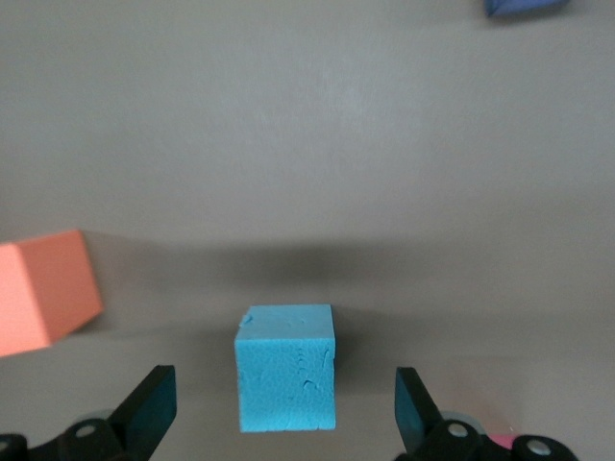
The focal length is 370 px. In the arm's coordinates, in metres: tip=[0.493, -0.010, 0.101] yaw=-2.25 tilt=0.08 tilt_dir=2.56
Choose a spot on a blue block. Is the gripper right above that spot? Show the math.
Blue block: at (284, 343)
Where the gripper would land: (295, 293)
Gap right in the picture ≈ -0.004 m
Gap up in the picture ≈ -0.008 m
Picture right, in the arm's axes = (cos(yaw), sin(yaw)) = (cos(-2.25), sin(-2.25)) = (-0.628, -0.778)
Picture up, in the arm's axes = (-sin(yaw), cos(yaw)) = (0.778, -0.628)
Move = gap right * picture right + gap up * picture up = -0.004 * (-0.628, -0.778) + (-0.008) * (0.778, -0.628) = (-0.004, 0.008) m
Goal = tip + move = (0.493, -0.010) + (-0.004, 0.008) = (0.489, -0.002) m
Distance to move = sqrt((-0.004)^2 + 0.008^2) = 0.009 m
Lined up (within 0.02 m)? 0.009 < 0.02, so yes
